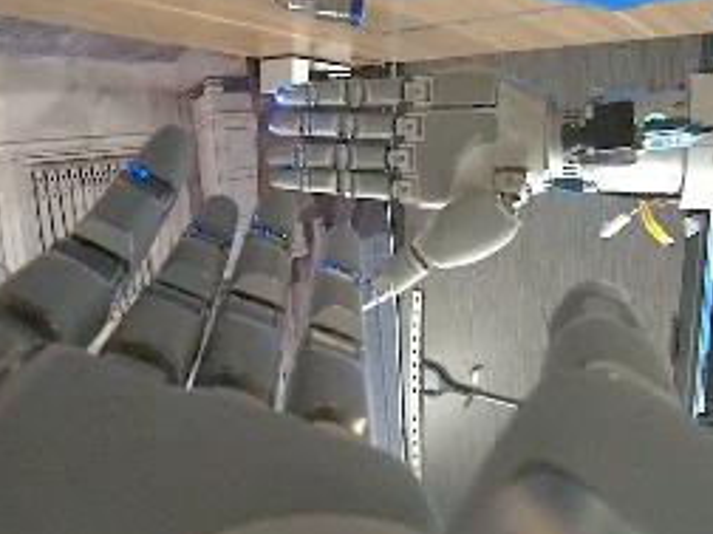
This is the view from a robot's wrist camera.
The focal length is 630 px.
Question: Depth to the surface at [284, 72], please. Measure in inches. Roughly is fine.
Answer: 33

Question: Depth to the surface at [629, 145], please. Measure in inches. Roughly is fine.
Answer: 15

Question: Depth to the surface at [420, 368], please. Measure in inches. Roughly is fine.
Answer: 68

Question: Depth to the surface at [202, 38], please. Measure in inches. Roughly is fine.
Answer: 29

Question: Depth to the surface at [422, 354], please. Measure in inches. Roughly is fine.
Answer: 68

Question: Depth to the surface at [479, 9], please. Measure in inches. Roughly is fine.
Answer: 22

